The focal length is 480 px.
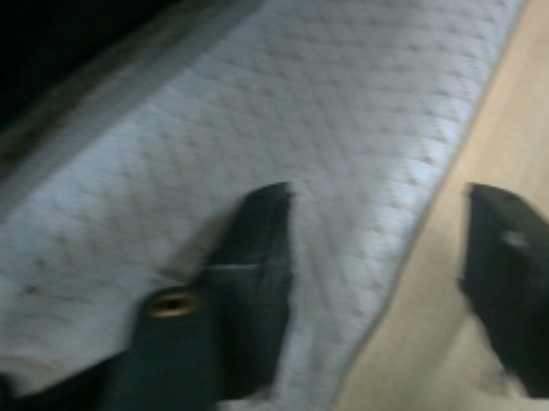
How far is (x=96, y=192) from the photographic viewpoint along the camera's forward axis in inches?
4.35

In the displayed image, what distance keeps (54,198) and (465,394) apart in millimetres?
97

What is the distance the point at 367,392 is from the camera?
0.09 m

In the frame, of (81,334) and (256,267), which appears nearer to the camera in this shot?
(256,267)

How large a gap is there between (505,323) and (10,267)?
95mm

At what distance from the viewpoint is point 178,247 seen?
10.4 cm

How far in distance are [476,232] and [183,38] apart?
0.09m

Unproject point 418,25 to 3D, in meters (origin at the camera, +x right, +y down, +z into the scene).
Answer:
(0.036, -0.045, 0.116)

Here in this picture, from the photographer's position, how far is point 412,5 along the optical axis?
119 millimetres

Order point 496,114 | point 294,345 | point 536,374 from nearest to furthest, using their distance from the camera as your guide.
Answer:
point 536,374 < point 294,345 < point 496,114

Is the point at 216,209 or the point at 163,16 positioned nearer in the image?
the point at 216,209

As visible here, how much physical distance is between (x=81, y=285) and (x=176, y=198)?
26 mm

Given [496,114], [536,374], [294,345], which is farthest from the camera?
[496,114]

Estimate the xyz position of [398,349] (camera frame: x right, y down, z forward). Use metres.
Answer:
(0.024, 0.028, 0.093)

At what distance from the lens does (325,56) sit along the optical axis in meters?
0.12

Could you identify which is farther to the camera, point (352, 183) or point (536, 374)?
point (352, 183)

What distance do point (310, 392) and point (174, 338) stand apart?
34 mm

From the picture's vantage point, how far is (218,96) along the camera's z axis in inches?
4.84

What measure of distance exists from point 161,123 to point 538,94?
3.93 inches

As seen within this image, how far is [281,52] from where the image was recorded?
0.418ft

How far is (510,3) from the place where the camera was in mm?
129

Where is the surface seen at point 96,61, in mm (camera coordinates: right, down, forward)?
(-44, -36, 127)

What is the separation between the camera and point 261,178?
112 mm
